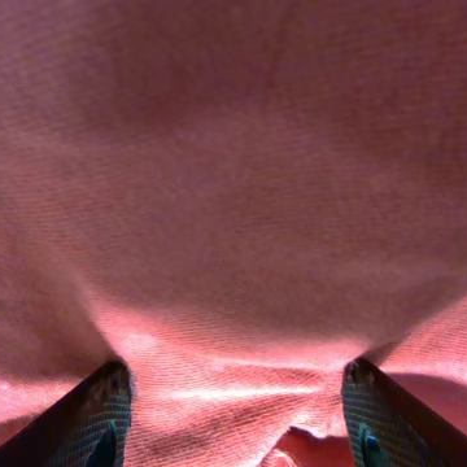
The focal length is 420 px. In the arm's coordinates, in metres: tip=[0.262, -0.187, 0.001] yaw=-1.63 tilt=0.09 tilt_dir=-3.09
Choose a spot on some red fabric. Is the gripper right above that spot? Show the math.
Red fabric: pixel (225, 201)
Going straight down, the gripper lands at: (233, 378)
Error right in the image ≈ -0.002 m
Error up in the image ≈ 0.044 m
Image right, in the arm's axes = (cos(yaw), sin(yaw)) = (cos(-1.63), sin(-1.63)) = (-0.059, -0.998)
Image up, in the arm's axes = (-sin(yaw), cos(yaw)) = (0.998, -0.059)
Move = error right · image right + error up · image up = -0.002 · (-0.059, -0.998) + 0.044 · (0.998, -0.059) = (0.044, -0.001) m
Goal = tip + move = (0.262, -0.187) + (0.044, -0.001) = (0.306, -0.188) m
Length of the move = √(0.044² + (-0.001)²) = 0.044 m
Lined up (within 0.02 m)? 0.044 ≥ 0.02, so no
